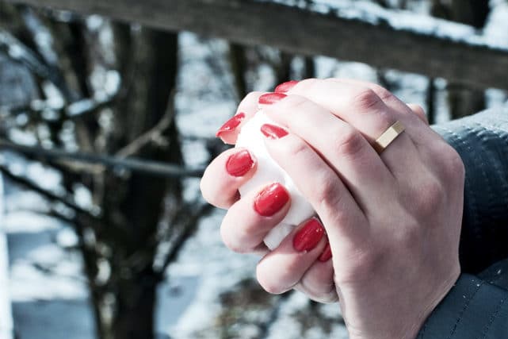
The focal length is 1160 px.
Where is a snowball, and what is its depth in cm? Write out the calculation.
Location: (270, 177)
Endpoints: (248, 120), (291, 231)
Size in pixels = sqrt((291 - 248)**2 + (231 - 120)**2) = 119 px
True size ~ 7.0 cm
Distance = focal length * true size / size in pixels = 1160 * 7.0 / 119 = 68.2 cm
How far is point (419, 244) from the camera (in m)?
0.659
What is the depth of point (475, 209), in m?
0.812
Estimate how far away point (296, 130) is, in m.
0.663
